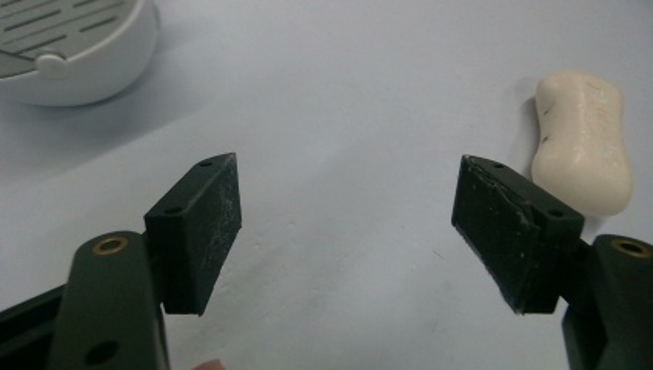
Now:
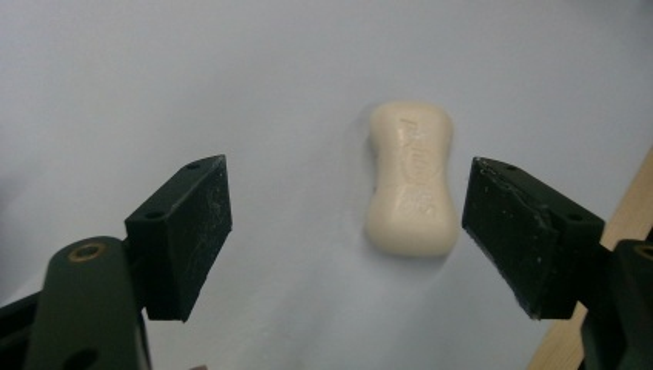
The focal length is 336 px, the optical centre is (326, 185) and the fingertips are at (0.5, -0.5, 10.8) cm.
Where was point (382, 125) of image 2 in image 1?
[564, 84]
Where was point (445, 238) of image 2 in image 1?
[627, 190]
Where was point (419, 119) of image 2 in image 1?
[602, 86]
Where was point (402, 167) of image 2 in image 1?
[586, 122]
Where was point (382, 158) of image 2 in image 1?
[559, 112]
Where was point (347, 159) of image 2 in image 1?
[505, 114]
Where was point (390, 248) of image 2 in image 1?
[566, 191]
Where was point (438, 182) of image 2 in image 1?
[620, 143]
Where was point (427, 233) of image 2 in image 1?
[613, 182]
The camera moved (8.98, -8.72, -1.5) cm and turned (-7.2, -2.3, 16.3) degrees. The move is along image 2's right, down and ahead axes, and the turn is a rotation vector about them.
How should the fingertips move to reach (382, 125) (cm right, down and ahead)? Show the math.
Same point in image 1: (564, 84)
Lens distortion: small
Corrected for the turn = (564, 84) rotated by (7.2, 2.3, -16.3) degrees = (552, -40)
Shift in x = 552 - 382 = 170 px
Pixels from centre = 552 - 326 = 226 px
Depth = (focal length × move right - pixels from centre × move ahead) / shift = (336 × 8.98 - 226 × (-1.5)) / 170 = (3017.28 - (-339)) / 170 = 3356.28 / 170 = 19.7 cm
Right of the camera = (x - centre x) × depth / focal length = (382 - 326) × 19.7 / 336 = 3.3 cm
Down from the camera = (y - centre y) × depth / focal length = (125 - 185) × 19.7 / 336 = -3.5 cm
From the fingertips = (right, down, depth) - fingertips = (3.3, -3.5, 19.7) - (0.5, -0.5, 10.8) = (2.8, -3.0, 8.9) cm
Is that point where the fingertips would close? no
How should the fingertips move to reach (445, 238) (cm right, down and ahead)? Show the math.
Same point in image 1: (627, 190)
Lens distortion: small
Corrected for the turn = (627, 190) rotated by (7.2, 2.3, -16.3) degrees = (642, 55)
Shift in x = 642 - 445 = 197 px
Pixels from centre = 642 - 326 = 316 px
Depth = (focal length × move right - pixels from centre × move ahead) / shift = (336 × 8.98 - 316 × (-1.5)) / 197 = (3017.28 - (-474)) / 197 = 3491.28 / 197 = 17.7 cm
Right of the camera = (x - centre x) × depth / focal length = (445 - 326) × 17.7 / 336 = 6.3 cm
Down from the camera = (y - centre y) × depth / focal length = (238 - 185) × 17.7 / 336 = 2.8 cm
From the fingertips = (right, down, depth) - fingertips = (6.3, 2.8, 17.7) - (0.5, -0.5, 10.8) = (5.8, 3.3, 6.9) cm
Is that point where the fingertips would close? no
